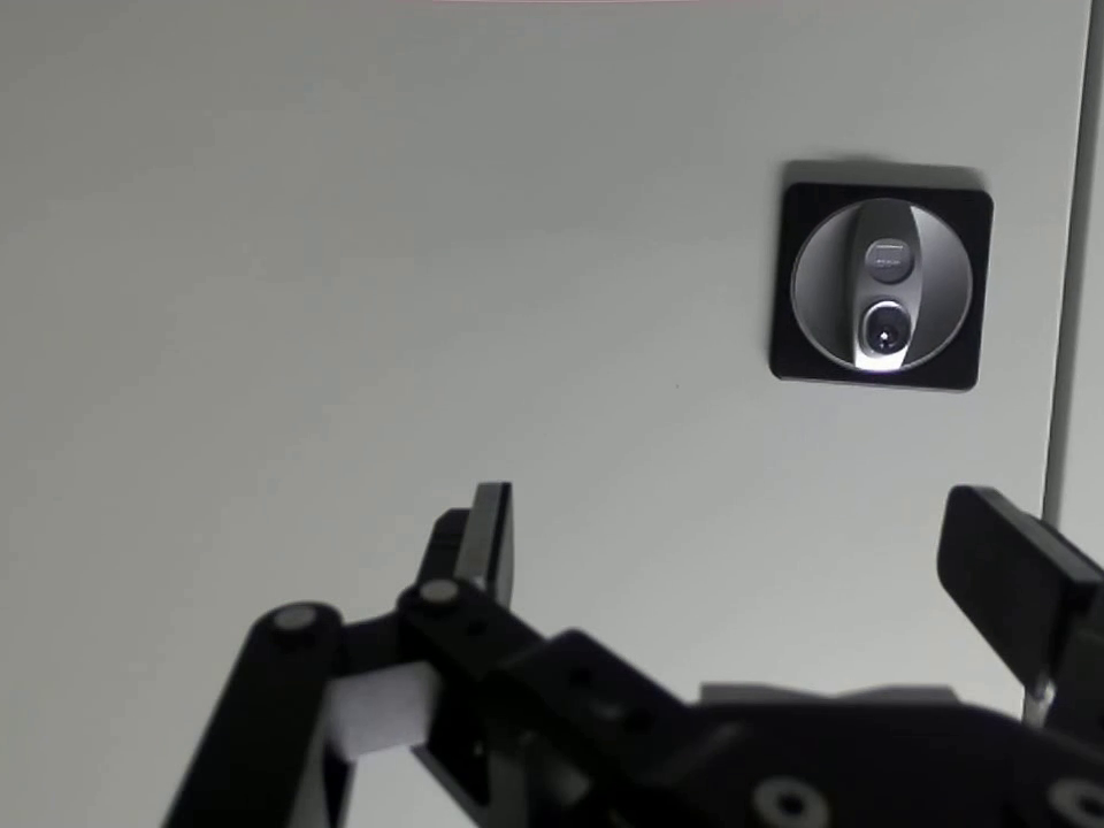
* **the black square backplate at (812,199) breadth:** 86 mm.
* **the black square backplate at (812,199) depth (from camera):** 340 mm.
